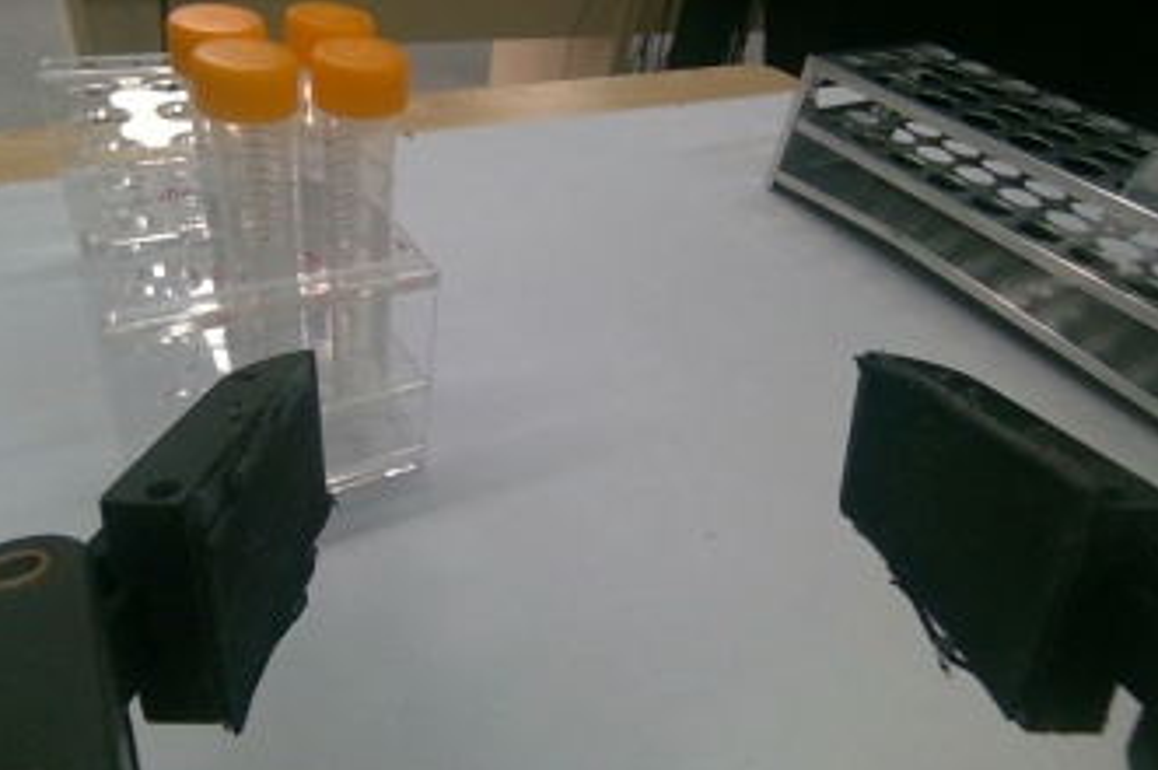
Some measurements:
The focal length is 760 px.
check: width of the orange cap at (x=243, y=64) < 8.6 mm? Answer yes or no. no
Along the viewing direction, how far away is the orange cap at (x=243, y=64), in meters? approx. 0.150 m
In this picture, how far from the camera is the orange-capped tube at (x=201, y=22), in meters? approx. 0.164 m
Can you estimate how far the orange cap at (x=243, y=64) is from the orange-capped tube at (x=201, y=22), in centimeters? approx. 2.5 cm
